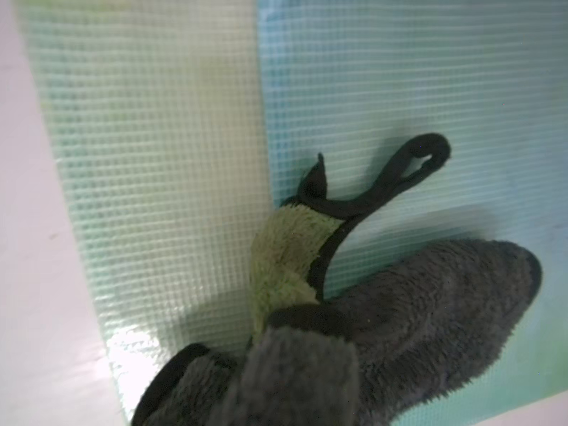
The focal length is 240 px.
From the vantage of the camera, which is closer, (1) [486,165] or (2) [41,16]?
(2) [41,16]

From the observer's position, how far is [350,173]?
0.341 feet

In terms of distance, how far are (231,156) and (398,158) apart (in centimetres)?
7.1

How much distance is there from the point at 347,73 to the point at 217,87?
2.03 inches

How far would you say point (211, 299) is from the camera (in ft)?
0.346

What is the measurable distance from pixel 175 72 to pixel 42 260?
8.1cm

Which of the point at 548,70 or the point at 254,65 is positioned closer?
the point at 254,65

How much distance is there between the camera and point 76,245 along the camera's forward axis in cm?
8.8

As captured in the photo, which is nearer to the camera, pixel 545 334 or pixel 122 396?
pixel 122 396

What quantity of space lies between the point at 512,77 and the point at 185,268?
6.70 inches

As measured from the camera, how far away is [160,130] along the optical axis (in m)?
0.087

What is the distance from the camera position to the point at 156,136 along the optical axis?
8.7 centimetres

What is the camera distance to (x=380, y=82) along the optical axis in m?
0.101

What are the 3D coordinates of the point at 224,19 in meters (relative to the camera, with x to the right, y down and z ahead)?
(-0.021, -0.064, 0.084)

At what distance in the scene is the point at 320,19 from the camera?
0.090 m

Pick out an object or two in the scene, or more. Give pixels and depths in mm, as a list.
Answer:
- grey cloth (436, 295): 101 mm

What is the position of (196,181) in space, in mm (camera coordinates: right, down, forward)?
(-35, -12, 94)

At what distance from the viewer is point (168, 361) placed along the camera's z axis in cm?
9.5
